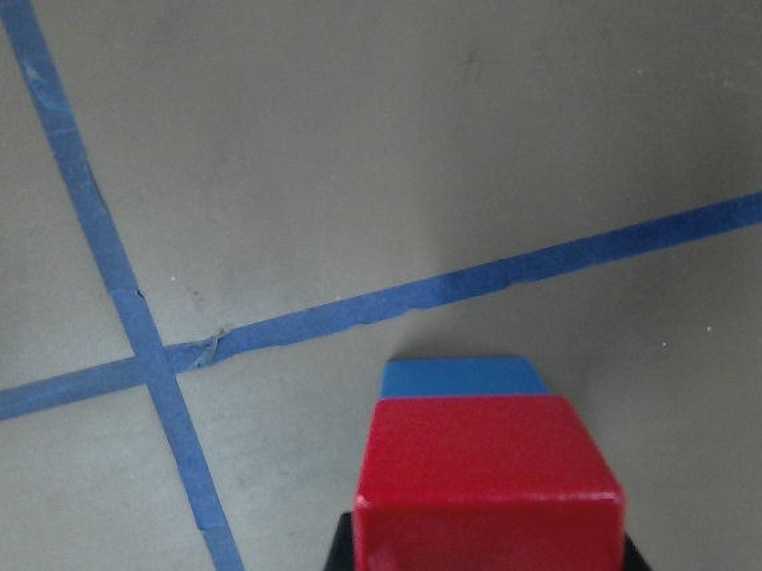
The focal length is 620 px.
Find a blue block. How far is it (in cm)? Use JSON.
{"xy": [461, 376], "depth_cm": 19.3}
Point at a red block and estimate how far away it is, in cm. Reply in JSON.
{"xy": [487, 519], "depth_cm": 11.5}
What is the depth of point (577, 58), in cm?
18.9
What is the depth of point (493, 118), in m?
0.192
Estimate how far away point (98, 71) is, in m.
0.184
